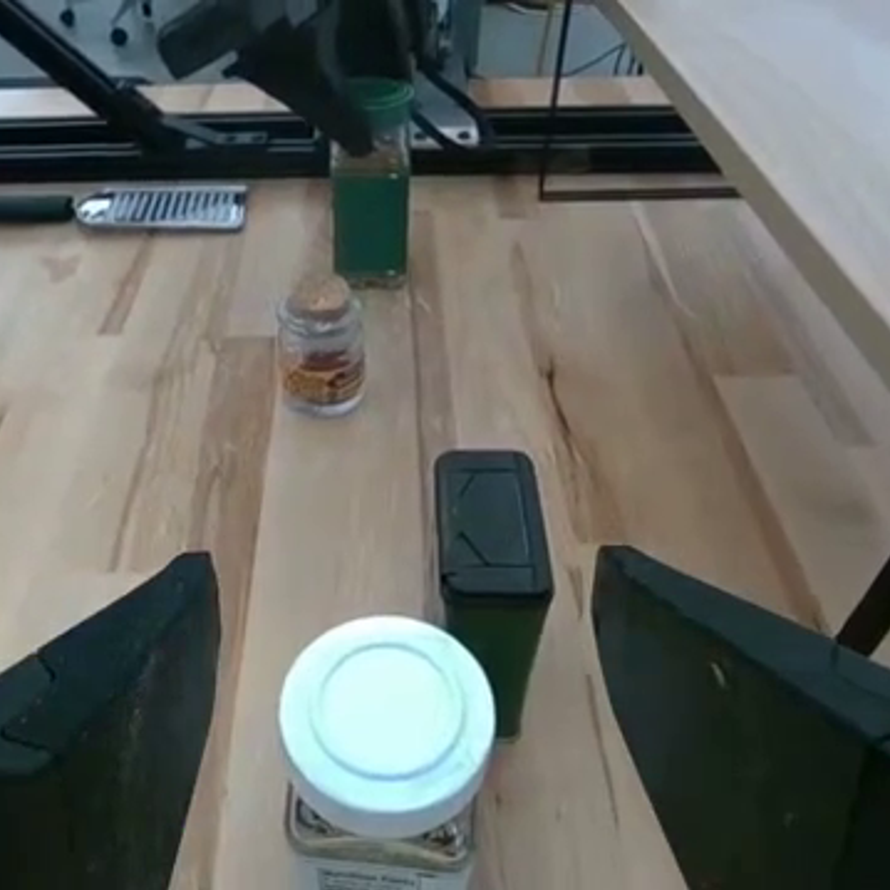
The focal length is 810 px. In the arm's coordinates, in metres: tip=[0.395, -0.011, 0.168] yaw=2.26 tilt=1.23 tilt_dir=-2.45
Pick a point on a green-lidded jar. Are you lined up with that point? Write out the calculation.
Green-lidded jar: at (370, 174)
Spot straight below the gripper: (400, 808)
Gap right in the image: about 0.005 m, after correcting for the viewing angle (in raw pixels, the point is left of the landing spot)
Gap up in the image: about 0.347 m
Image right, in the arm's axes = (cos(yaw), sin(yaw)) = (cos(2.26), sin(2.26)) = (-0.636, 0.772)
Image up, in the arm's axes = (-sin(yaw), cos(yaw)) = (-0.772, -0.636)
Move = gap right * image right + gap up * image up = 0.005 * (-0.636, 0.772) + 0.347 * (-0.772, -0.636) = (-0.271, -0.217) m
Goal = tip + move = (0.395, -0.011) + (-0.271, -0.217) = (0.124, -0.228) m
Length of the move = sqrt((-0.271)^2 + (-0.217)^2) = 0.347 m
Lined up (within 0.02 m)? 0.347 >= 0.02, so no
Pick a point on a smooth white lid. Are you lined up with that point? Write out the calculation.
Smooth white lid: at (385, 702)
Spot straight below the gripper: (400, 808)
Gap right in the image: about -0.001 m
Gap up in the image: about 0.020 m
Image right, in the arm's axes = (cos(yaw), sin(yaw)) = (cos(2.26), sin(2.26)) = (-0.636, 0.772)
Image up, in the arm's axes = (-sin(yaw), cos(yaw)) = (-0.772, -0.636)
Move = gap right * image right + gap up * image up = -0.001 * (-0.636, 0.772) + 0.020 * (-0.772, -0.636) = (-0.015, -0.013) m
Goal = tip + move = (0.395, -0.011) + (-0.015, -0.013) = (0.380, -0.024) m
Length of the move = sqrt((-0.015)^2 + (-0.013)^2) = 0.01985 m
Lined up (within 0.02 m)? 0.01985 < 0.02, so yes
